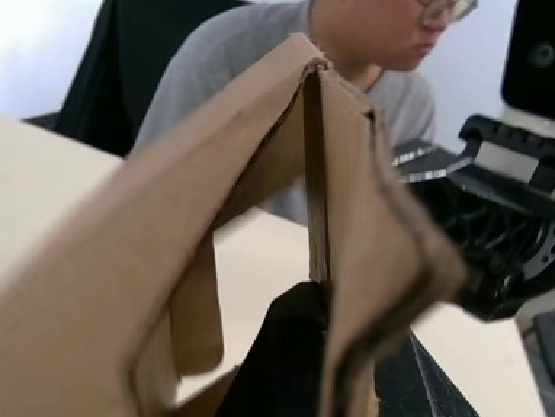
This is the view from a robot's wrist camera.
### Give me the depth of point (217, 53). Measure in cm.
Close to 86.3 cm.

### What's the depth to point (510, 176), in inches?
Roughly 7.1 in from the viewpoint.

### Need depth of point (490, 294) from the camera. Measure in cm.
18.1 cm from the camera.

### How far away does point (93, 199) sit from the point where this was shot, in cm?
Point (93, 199) sits about 8.2 cm away.

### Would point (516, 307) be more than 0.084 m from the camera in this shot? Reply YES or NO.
YES.

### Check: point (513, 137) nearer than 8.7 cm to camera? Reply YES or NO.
NO.

